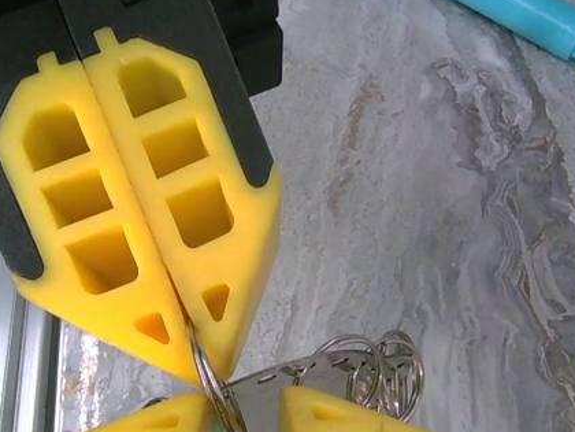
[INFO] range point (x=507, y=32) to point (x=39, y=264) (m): 0.42
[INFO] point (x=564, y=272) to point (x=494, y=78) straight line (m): 0.15
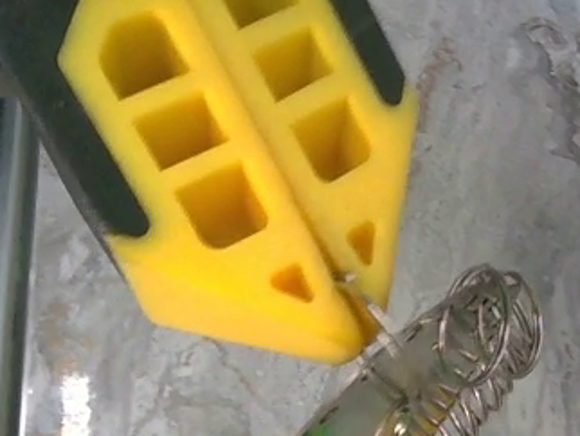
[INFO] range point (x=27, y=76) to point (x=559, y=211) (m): 0.28
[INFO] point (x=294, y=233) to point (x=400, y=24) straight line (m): 0.33
